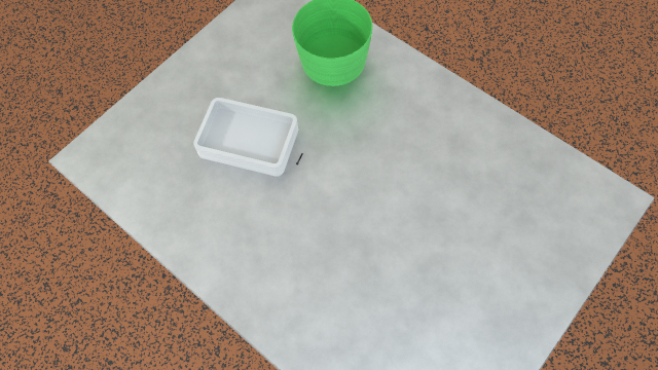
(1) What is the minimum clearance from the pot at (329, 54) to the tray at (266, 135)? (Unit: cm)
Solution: 9 cm
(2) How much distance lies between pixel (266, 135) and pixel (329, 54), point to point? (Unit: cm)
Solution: 21 cm
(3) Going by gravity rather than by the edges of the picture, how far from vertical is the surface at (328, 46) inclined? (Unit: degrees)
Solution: 90°
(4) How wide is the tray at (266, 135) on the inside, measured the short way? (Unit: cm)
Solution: 10 cm
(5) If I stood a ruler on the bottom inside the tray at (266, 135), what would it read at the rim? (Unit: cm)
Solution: 3 cm
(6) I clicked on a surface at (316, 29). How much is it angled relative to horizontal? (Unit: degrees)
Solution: 82°
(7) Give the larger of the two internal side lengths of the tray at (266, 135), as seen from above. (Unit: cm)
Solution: 15 cm
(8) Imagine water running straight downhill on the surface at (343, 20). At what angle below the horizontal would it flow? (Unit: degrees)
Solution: 83°
